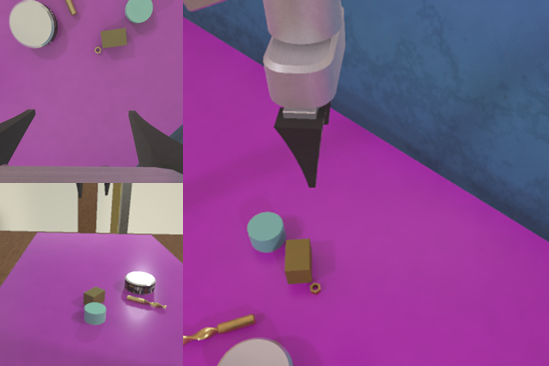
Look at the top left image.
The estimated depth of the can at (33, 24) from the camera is 13 inches.
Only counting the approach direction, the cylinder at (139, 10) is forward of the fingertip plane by 9 inches.
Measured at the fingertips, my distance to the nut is 10 inches.
